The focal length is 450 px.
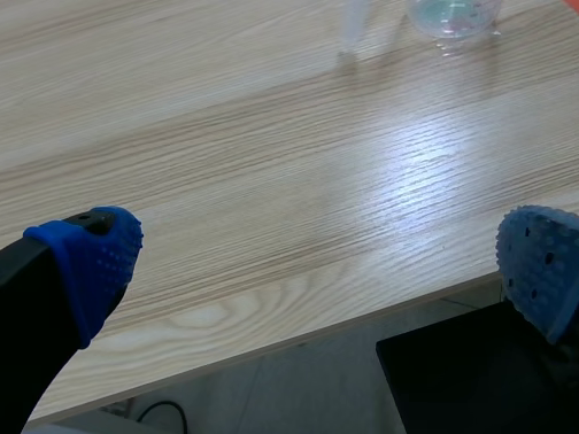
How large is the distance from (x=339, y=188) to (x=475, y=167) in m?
0.092

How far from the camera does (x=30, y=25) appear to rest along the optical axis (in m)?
0.466

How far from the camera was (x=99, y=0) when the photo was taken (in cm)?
47.2

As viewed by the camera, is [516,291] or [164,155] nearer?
[516,291]

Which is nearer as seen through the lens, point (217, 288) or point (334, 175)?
point (217, 288)

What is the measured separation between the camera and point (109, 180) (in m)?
0.342

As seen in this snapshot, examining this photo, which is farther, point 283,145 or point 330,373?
point 330,373

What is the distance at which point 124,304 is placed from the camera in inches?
11.32

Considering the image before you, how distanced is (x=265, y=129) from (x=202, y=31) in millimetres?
145

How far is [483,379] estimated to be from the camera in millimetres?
447

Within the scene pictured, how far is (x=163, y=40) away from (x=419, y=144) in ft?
0.858

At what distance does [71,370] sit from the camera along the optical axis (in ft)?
0.887

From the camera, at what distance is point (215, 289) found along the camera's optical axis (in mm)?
285

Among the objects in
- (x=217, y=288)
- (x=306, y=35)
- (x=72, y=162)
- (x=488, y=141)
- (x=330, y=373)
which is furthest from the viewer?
(x=330, y=373)

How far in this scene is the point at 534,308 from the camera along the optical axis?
0.305ft

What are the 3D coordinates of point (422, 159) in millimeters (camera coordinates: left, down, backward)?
(-91, -40, -312)

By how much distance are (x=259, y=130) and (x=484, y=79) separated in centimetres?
17.4

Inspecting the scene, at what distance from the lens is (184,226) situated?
31.2cm

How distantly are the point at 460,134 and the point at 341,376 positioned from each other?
2.321ft

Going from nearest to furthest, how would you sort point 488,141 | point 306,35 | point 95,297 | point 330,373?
point 95,297, point 488,141, point 306,35, point 330,373

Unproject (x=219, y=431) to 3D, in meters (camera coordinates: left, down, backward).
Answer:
(0.138, 0.425, -0.898)

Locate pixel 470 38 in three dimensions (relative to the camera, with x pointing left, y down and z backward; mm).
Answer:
(-147, -145, -364)

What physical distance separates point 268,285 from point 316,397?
0.699m
